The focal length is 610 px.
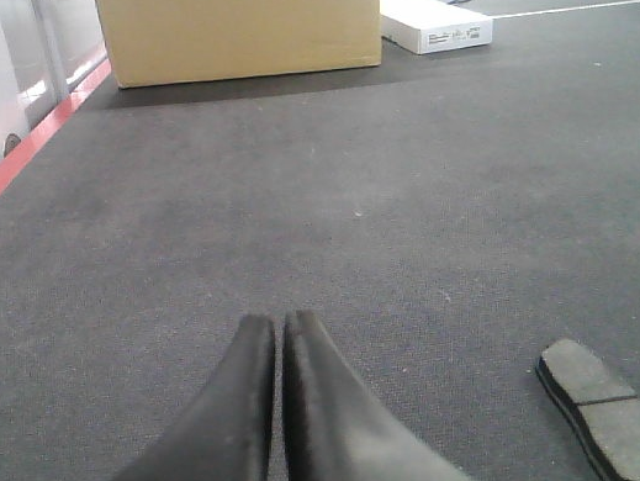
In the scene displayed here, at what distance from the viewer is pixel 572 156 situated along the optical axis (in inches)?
24.62

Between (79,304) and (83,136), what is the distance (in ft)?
1.420

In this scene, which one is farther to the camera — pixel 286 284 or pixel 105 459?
pixel 286 284

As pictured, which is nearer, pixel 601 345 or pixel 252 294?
pixel 601 345

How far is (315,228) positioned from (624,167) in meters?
0.303

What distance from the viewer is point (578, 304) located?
414 mm

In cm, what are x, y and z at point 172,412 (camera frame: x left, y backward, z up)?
(8.4, -34.7, -9.7)

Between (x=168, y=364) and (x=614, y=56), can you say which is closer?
(x=168, y=364)

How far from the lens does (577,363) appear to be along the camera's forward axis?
1.141ft

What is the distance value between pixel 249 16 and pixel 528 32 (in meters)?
0.544

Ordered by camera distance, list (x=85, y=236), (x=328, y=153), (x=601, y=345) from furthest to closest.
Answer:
(x=328, y=153) > (x=85, y=236) > (x=601, y=345)

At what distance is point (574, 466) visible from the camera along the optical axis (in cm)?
30.6

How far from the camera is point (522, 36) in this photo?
1138 millimetres

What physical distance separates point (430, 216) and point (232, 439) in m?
0.465

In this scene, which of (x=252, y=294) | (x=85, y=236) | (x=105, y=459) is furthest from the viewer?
(x=85, y=236)

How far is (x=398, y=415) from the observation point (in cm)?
33.9

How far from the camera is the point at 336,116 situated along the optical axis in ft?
2.629

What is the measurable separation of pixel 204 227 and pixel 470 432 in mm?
303

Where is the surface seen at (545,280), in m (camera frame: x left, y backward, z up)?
(-0.155, -0.438, -0.027)

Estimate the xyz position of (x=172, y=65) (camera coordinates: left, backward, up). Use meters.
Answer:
(0.252, -1.009, 0.298)

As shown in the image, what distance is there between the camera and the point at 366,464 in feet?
0.234

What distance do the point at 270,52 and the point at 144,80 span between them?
0.731 ft

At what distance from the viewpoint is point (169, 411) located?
349mm
